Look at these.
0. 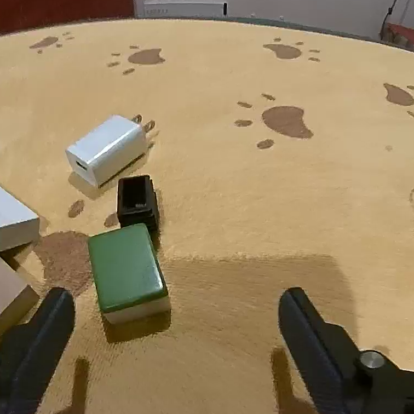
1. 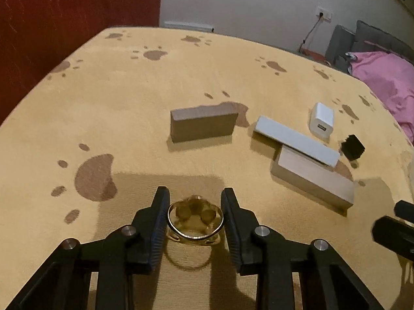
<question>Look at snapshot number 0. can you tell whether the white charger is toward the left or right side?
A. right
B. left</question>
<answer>B.</answer>
